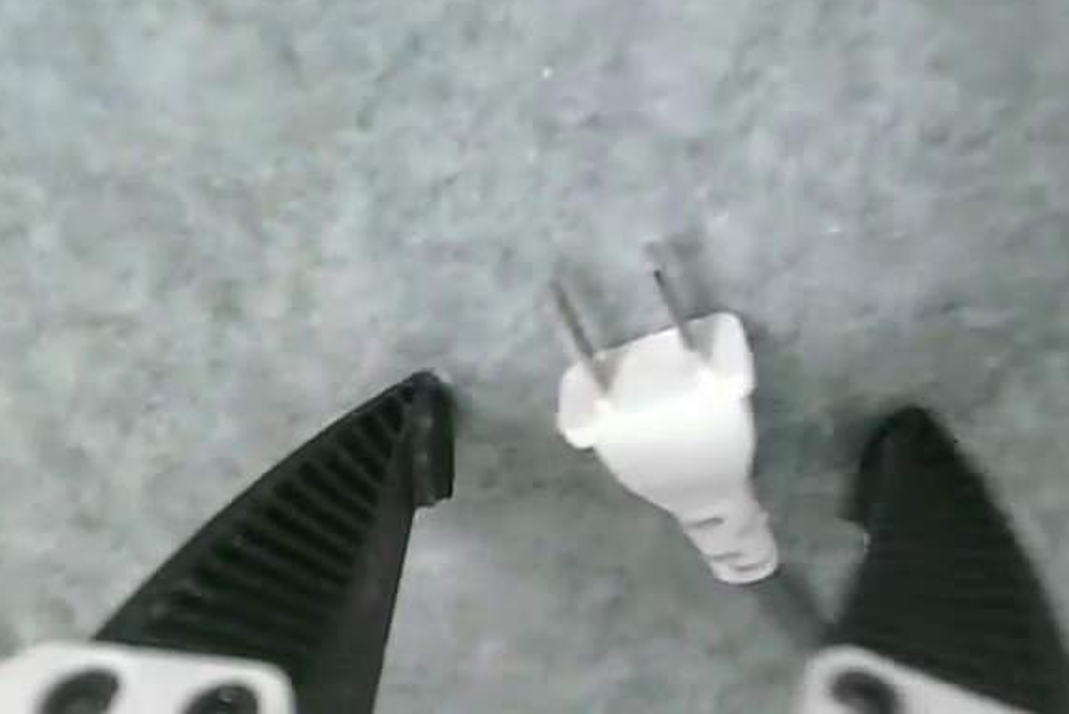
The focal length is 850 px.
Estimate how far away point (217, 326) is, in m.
0.12
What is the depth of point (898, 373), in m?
0.13
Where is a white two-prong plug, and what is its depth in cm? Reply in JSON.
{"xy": [663, 417], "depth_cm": 11.5}
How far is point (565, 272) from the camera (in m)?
0.12
